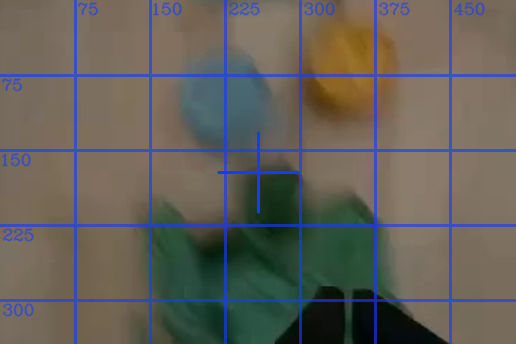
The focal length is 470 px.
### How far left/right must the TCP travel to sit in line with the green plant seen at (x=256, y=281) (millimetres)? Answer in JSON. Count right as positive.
{"right_mm": -43}

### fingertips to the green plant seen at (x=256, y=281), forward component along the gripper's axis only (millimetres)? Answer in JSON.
{"result_mm": 207}

